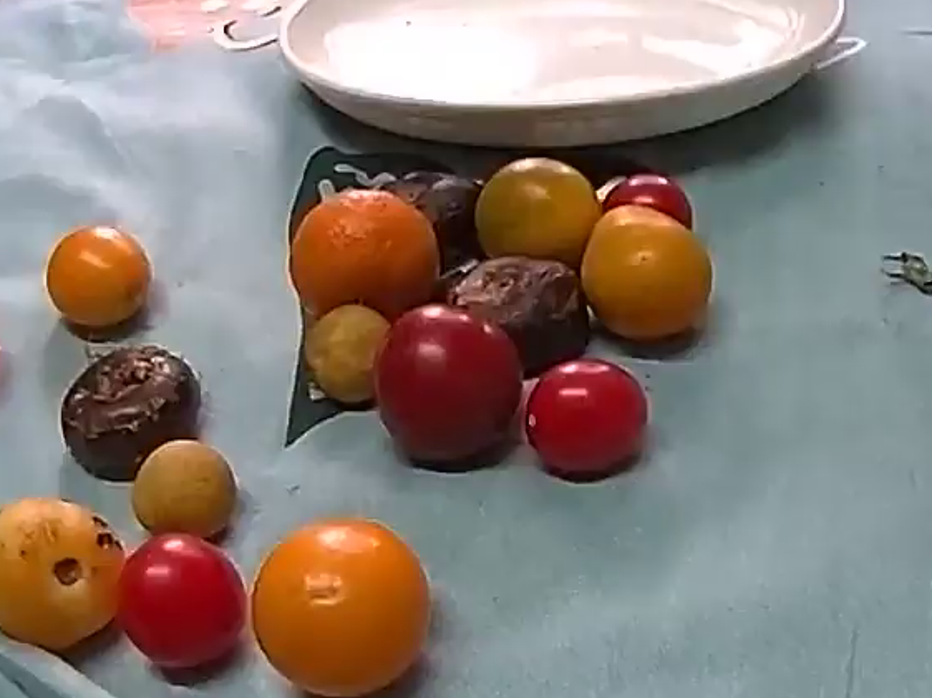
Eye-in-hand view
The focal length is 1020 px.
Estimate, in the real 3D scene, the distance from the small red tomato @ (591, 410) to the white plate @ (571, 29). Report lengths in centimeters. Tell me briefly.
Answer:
Roughly 29.3 centimetres in a straight line.
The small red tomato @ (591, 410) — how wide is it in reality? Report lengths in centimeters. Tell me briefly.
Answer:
Something like 3.0 centimetres.
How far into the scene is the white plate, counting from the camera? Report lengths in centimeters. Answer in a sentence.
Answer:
Its depth is about 47.4 centimetres.
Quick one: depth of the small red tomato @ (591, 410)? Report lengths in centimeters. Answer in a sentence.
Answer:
The small red tomato @ (591, 410) sits about 25.1 centimetres away.
